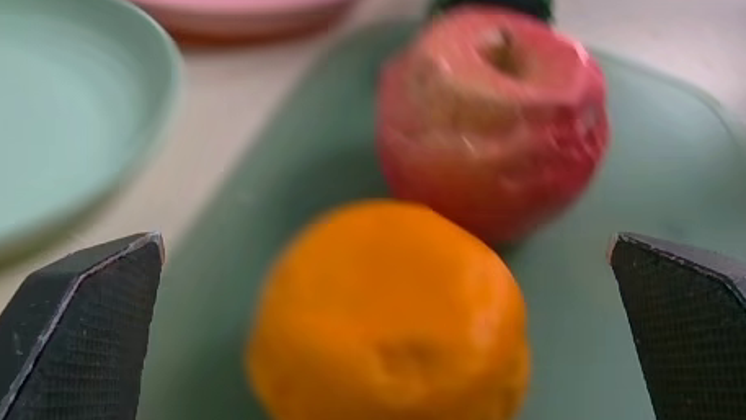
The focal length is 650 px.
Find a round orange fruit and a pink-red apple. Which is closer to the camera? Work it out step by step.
Round orange fruit: at (387, 360), depth ≈ 13.6 cm
Pink-red apple: at (493, 131), depth ≈ 18.9 cm
Depths: 13.6 < 18.9
Answer: round orange fruit
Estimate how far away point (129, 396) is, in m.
0.085
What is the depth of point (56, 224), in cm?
21.9
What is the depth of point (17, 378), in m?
0.060
